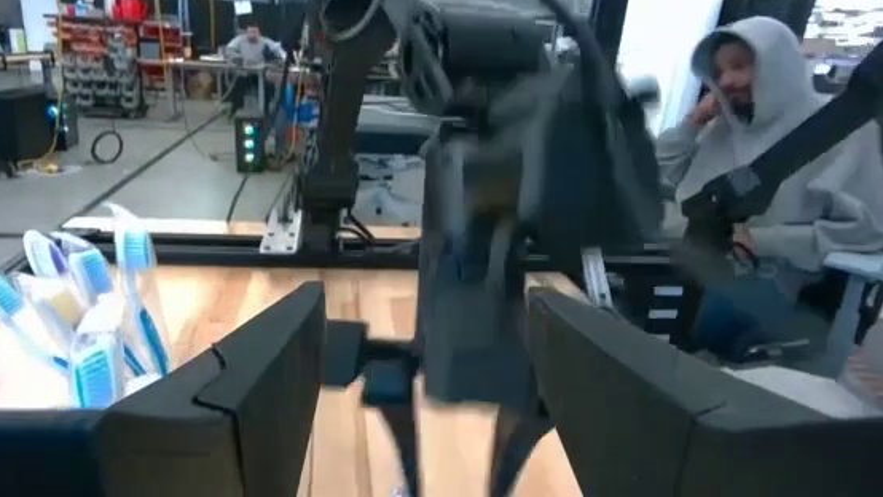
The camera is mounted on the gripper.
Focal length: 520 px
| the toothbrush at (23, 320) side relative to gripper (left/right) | Left. |
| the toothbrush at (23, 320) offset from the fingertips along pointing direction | 6.1 inches. |
